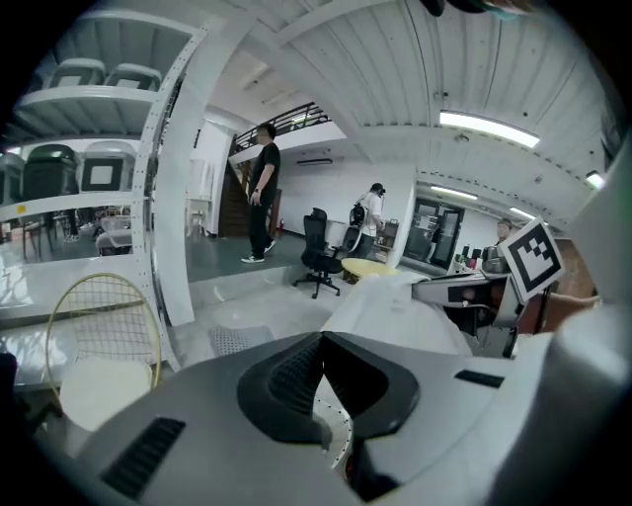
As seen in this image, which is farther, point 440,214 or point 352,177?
point 440,214

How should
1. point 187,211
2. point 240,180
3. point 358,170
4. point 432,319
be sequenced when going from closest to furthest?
point 432,319, point 187,211, point 358,170, point 240,180

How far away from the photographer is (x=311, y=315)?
156.0 cm

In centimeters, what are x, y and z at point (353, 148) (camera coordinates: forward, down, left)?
(309.9, -267.1, -82.0)

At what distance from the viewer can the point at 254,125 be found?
5.058 metres

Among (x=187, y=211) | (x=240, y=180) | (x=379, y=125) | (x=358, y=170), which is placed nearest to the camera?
(x=379, y=125)

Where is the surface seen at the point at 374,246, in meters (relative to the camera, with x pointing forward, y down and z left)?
(3.380, -0.281, -1.306)

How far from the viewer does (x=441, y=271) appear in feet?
14.650

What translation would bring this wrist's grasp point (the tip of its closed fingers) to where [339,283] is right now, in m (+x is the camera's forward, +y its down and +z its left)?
(2.448, 0.377, -0.339)

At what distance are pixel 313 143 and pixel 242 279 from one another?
3.152 meters

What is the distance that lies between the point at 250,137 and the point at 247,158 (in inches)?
46.78

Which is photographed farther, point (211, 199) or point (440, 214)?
point (440, 214)

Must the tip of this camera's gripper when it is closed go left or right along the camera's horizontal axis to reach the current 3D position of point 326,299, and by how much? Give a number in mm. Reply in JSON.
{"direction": "right", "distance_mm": 87}

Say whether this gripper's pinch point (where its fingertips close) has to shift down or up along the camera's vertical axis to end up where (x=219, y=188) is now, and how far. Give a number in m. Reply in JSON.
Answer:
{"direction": "up", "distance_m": 1.441}

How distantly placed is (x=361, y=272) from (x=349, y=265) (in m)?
0.135

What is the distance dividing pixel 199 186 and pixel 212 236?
1.612 m

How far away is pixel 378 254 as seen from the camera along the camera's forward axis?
3105 mm

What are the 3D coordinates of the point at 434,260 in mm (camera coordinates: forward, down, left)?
(4728, 69, -4243)

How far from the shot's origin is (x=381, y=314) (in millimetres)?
169

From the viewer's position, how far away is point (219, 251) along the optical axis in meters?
2.014

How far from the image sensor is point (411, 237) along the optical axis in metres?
5.117

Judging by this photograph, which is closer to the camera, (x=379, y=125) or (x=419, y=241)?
(x=379, y=125)

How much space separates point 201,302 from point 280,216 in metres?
4.467

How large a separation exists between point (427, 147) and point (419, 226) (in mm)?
3380

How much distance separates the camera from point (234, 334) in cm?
105.5

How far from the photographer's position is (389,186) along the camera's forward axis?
125.61 inches

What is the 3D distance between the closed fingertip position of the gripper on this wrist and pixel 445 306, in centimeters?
16.3
